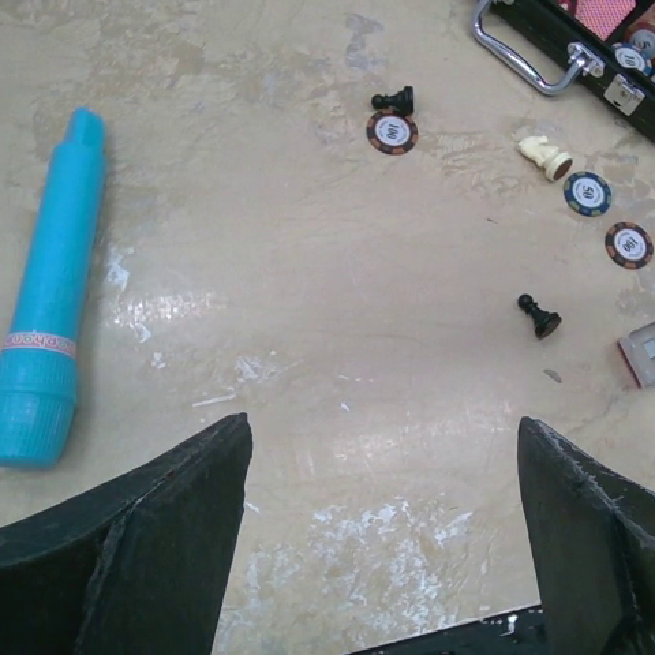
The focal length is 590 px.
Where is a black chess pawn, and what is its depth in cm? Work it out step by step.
Position in the image: (545, 319)
Opposite edges: (519, 297), (553, 331)
Size in the image = √((553 − 519)² + (331 − 297)²) = 48 px
True size ≈ 3.4 cm
Distance from the camera = focal length × true size / size in the image = 590 × 3.4 / 48 = 41.8 cm
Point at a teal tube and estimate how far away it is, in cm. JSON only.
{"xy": [30, 388], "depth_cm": 31.0}
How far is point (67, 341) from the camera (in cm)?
33.2
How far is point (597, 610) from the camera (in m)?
0.088
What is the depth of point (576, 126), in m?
0.486
